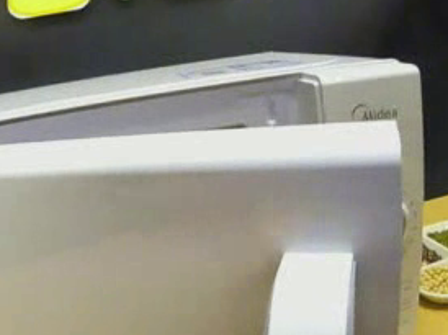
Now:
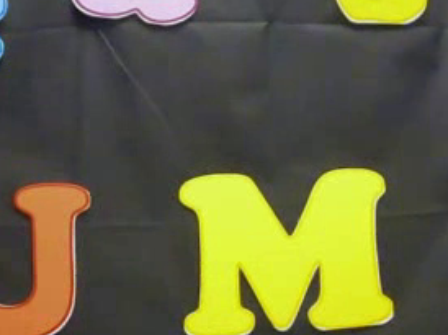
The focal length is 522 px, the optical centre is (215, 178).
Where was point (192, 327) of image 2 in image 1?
[17, 5]
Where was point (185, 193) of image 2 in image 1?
out of view
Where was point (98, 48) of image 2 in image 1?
out of view
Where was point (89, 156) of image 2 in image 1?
out of view
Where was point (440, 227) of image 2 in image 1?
out of view
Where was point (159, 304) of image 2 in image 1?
out of view
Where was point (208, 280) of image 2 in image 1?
out of view
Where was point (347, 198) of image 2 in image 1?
out of view
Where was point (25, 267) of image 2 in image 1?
out of view
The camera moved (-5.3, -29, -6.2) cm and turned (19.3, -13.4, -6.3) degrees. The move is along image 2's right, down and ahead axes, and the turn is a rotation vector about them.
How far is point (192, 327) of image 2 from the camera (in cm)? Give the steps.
Same point in image 1: (17, 5)
Lens distortion: too large to triangulate
Estimated depth ≈ 77.1 cm
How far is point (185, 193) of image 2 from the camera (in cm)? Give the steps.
Same point in image 1: out of view, so can't triangulate
Estimated depth ≈ 80.4 cm
